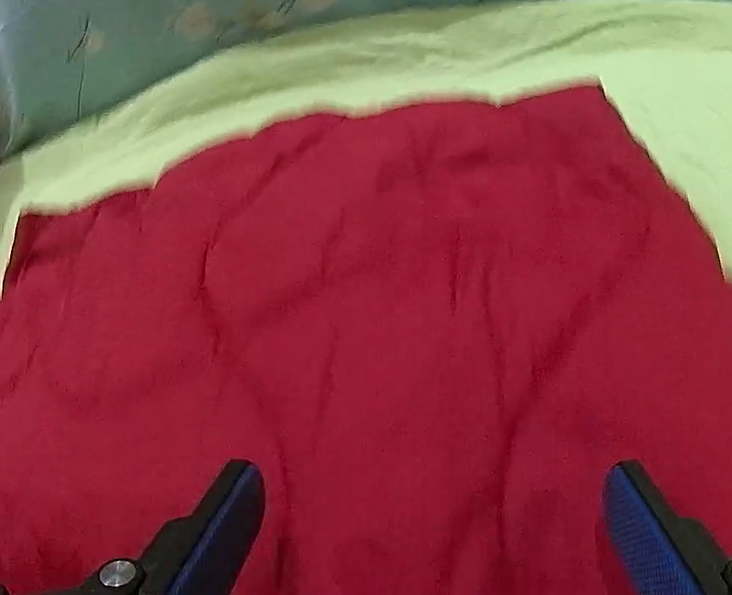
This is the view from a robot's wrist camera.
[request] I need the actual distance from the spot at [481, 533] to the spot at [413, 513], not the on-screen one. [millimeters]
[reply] 19mm
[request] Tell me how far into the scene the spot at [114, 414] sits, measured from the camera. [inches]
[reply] 7in
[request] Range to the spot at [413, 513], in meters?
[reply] 0.13m
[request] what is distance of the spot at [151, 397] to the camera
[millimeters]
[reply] 175mm
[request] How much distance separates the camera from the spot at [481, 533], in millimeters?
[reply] 121mm
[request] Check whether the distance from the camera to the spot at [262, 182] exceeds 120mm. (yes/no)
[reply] yes
